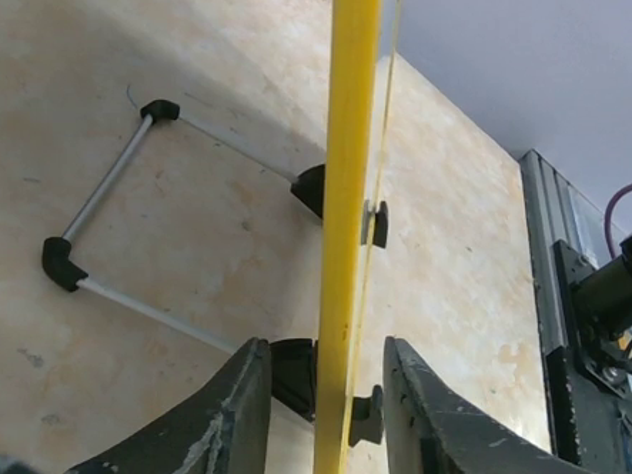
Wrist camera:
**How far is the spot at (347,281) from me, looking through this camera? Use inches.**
The spot at (347,281) sits about 4.2 in away.

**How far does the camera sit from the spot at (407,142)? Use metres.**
0.590 m from the camera.

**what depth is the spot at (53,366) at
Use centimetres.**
Looks like 23.5 cm.

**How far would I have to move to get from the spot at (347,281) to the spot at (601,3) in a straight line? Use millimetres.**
Looks like 758 mm.

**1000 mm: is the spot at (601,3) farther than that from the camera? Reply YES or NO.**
NO

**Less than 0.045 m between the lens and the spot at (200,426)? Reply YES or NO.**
NO

